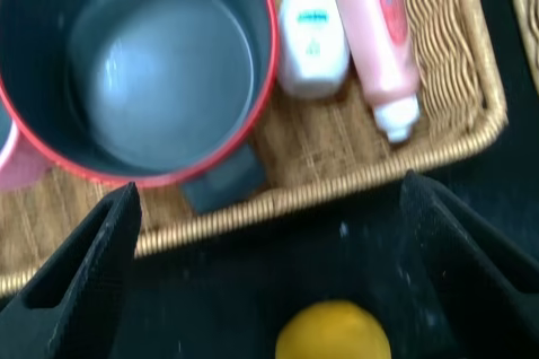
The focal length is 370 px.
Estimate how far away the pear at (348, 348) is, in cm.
22.4
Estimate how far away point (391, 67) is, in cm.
22.0
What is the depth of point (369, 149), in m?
0.254
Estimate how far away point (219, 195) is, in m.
0.196
